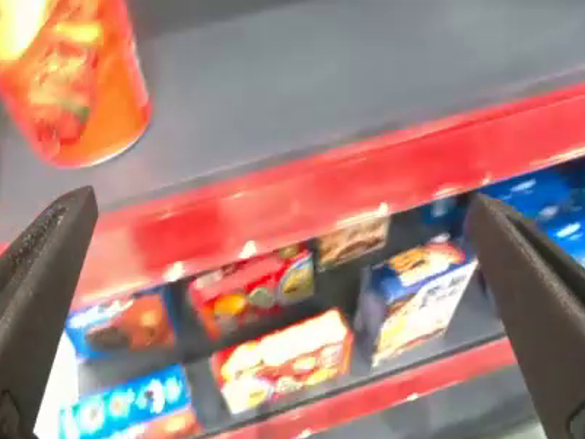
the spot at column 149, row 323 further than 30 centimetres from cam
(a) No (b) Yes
b

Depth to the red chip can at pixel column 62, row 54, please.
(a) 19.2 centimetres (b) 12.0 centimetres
a

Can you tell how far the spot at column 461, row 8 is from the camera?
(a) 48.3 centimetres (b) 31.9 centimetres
b

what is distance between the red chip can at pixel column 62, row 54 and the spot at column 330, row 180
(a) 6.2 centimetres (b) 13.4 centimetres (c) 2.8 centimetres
b

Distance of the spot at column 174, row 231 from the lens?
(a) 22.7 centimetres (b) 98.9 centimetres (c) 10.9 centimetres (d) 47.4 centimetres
a

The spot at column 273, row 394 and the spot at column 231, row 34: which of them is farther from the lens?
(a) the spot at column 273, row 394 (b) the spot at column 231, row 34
a

